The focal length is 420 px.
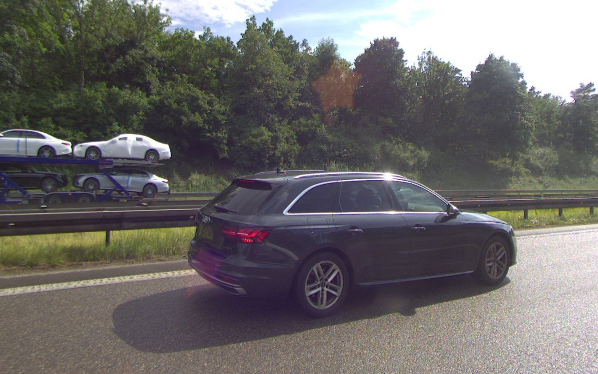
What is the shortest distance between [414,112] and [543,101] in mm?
33161

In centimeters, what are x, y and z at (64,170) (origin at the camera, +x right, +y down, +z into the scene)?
(-1165, -79, 2067)

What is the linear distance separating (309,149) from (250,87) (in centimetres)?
807

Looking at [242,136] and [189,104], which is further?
[242,136]

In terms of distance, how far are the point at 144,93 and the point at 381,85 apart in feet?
86.8

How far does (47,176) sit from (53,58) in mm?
21886

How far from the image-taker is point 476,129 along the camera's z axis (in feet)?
196

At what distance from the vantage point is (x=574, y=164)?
63.8m

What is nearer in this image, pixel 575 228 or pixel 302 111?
pixel 575 228

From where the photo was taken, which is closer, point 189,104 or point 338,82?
point 189,104

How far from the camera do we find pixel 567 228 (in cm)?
1111

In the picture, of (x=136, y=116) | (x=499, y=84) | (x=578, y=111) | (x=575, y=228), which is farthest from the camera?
(x=578, y=111)

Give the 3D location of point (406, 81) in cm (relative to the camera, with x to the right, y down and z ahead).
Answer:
(1260, -1199, 4968)

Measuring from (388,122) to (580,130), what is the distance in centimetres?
4060

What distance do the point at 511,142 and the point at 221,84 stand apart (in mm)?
34119

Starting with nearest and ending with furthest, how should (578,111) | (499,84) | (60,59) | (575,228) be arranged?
(575,228)
(60,59)
(499,84)
(578,111)

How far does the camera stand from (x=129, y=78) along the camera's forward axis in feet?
114

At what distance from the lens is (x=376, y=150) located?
152 ft

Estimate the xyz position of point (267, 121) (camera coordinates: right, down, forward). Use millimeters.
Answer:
(-3122, -6128, 41062)

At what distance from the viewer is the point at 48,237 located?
7.19 m

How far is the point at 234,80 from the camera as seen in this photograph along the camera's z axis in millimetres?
40290

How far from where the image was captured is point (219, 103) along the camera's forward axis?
3557cm

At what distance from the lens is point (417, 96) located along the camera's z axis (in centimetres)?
6040
